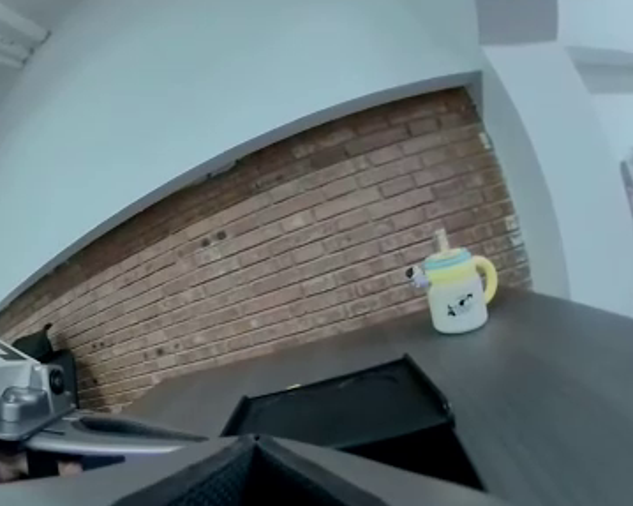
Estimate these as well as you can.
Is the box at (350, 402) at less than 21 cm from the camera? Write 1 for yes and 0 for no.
0

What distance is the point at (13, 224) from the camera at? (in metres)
About 0.838 m

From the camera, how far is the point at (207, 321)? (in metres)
About 0.931 m

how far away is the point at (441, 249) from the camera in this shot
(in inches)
About 22.2 in

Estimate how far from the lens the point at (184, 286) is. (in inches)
About 36.9 in

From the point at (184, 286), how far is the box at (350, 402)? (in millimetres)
About 862 mm

